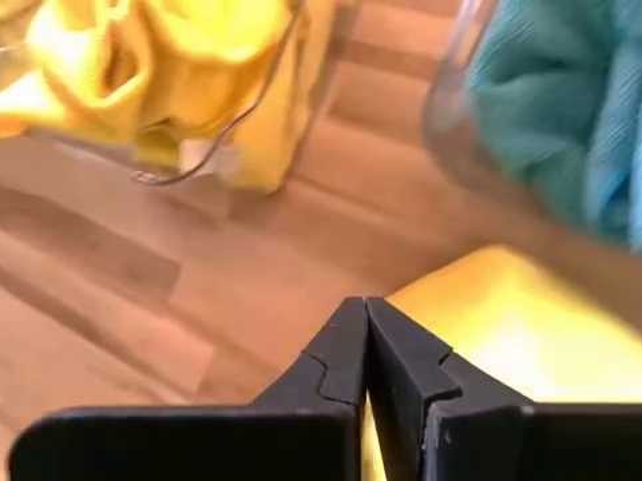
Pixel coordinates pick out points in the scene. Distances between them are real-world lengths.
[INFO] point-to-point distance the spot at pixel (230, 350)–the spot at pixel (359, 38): 9.3 inches.
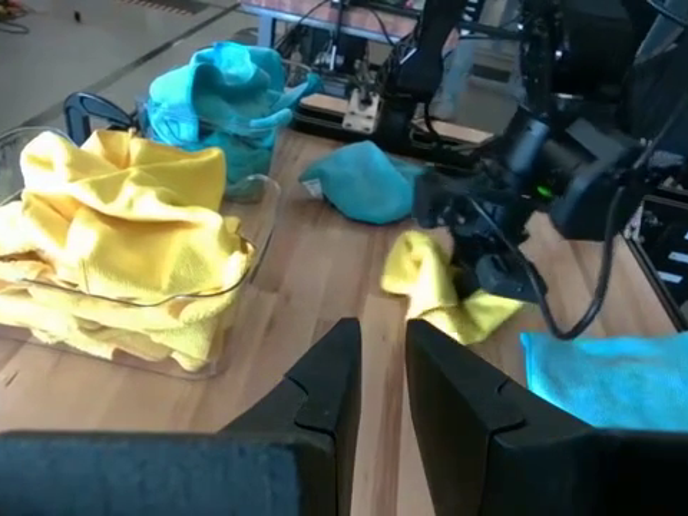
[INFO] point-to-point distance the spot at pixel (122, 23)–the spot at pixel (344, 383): 181.1 inches.
